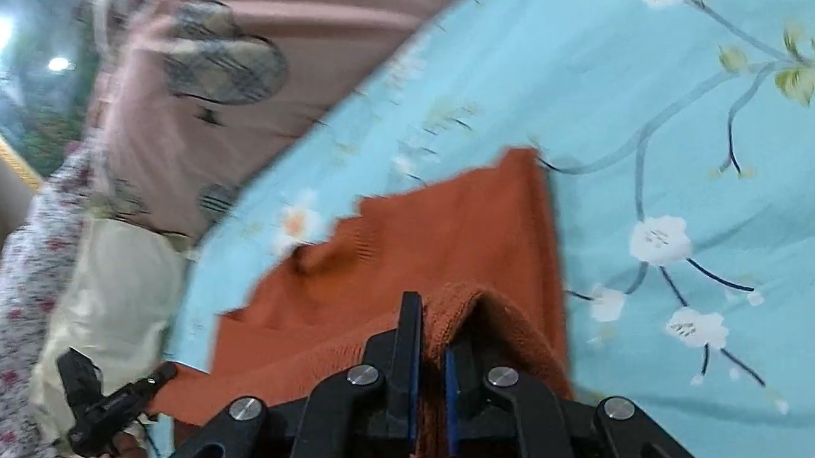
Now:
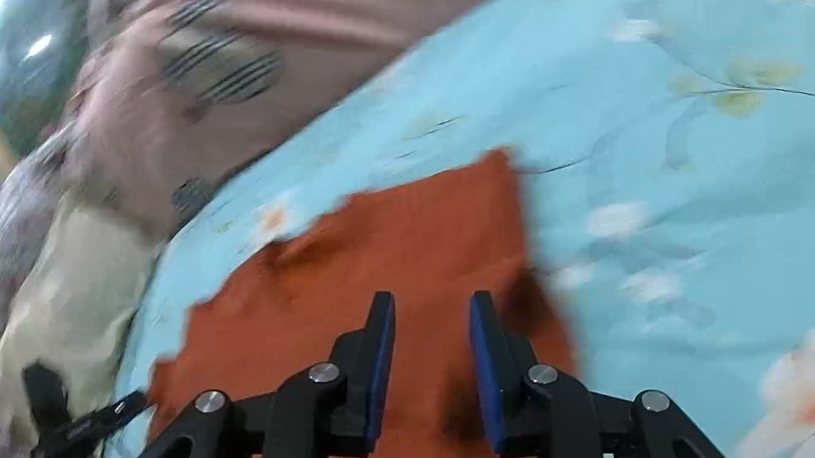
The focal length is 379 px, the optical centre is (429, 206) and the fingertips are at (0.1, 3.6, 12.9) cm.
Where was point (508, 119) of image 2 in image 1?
[533, 107]
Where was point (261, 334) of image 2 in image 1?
[288, 346]
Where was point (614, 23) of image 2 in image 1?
out of view
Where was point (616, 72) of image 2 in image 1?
[653, 45]
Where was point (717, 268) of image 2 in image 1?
[782, 304]
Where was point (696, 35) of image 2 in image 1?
out of view
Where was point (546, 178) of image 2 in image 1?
[579, 181]
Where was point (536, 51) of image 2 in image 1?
[558, 23]
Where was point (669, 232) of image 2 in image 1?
[727, 254]
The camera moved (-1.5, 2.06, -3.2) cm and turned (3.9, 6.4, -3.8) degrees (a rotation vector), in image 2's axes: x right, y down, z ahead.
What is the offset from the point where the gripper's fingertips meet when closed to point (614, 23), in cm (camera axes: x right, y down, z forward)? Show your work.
Same point in image 1: out of view, so can't triangulate
Estimated depth ~ 25.1 cm
Right of the camera ~ 14.8 cm
Down from the camera ~ -14.6 cm
Offset = (right, down, depth) - fingertips = (14.8, -14.6, 25.1) - (0.1, 3.6, 12.9) = (14.7, -18.2, 12.2) cm
Between the fingers? no
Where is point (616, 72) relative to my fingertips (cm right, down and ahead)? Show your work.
Same point in image 1: (653, 45)
Lens distortion: too large to triangulate
Estimated depth ~ 22.6 cm
Right of the camera ~ 12.9 cm
Down from the camera ~ -9.2 cm
Offset = (right, down, depth) - fingertips = (12.9, -9.2, 22.6) - (0.1, 3.6, 12.9) = (12.8, -12.8, 9.7) cm
Between the fingers? no
